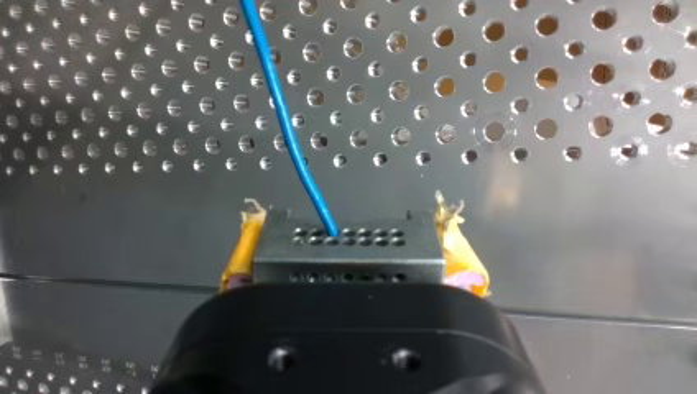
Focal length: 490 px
- the surface at (658, 235) z-depth (metres): 0.22
- estimated 3D distance, the connector near (346, 247) to the surface at (69, 132) (metres): 0.27
- range to the connector near (346, 247) (metres): 0.11
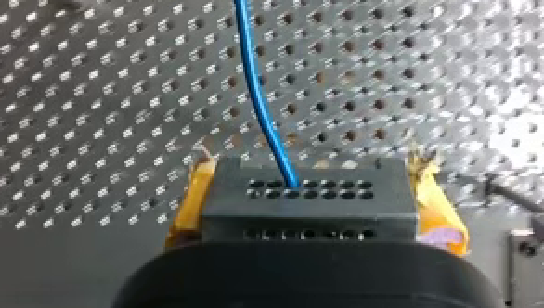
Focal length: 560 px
- the surface at (528, 60) z-depth (metres): 0.37
- estimated 3D distance, the surface at (140, 78) to the perforated table near (474, 60) (metres): 0.23
- range to the perforated table near (474, 60) (metres): 0.38
